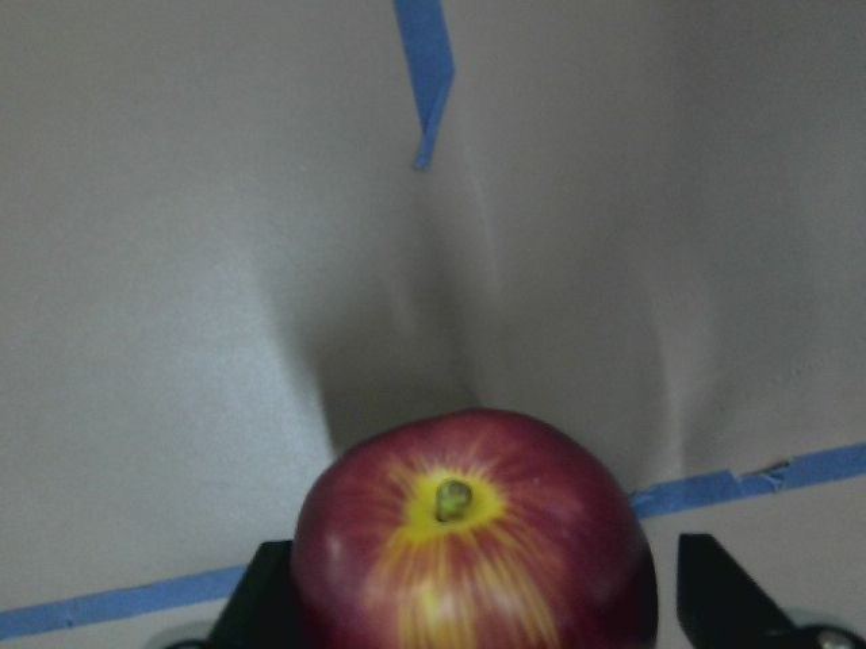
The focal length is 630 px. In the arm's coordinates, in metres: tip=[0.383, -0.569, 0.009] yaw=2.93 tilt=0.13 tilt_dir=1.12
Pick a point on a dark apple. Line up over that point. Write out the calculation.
Dark apple: pixel (464, 530)
Where the gripper would land: (480, 523)
Offset right in the picture ≈ -0.005 m
Offset up in the picture ≈ 0.027 m
Picture right, in the arm's axes = (cos(yaw), sin(yaw)) = (cos(2.93), sin(2.93)) = (-0.978, 0.210)
Picture up, in the arm's axes = (-sin(yaw), cos(yaw)) = (-0.210, -0.978)
Move = offset right * picture right + offset up * picture up = -0.005 * (-0.978, 0.210) + 0.027 * (-0.210, -0.978) = (-0.001, -0.027) m
New position = tip + move = (0.383, -0.569) + (-0.001, -0.027) = (0.382, -0.596) m
Length of the move = sqrt((-0.001)^2 + (-0.027)^2) = 0.027 m
Lined up to begin with (within 0.02 m)? 0.027 >= 0.02, so no
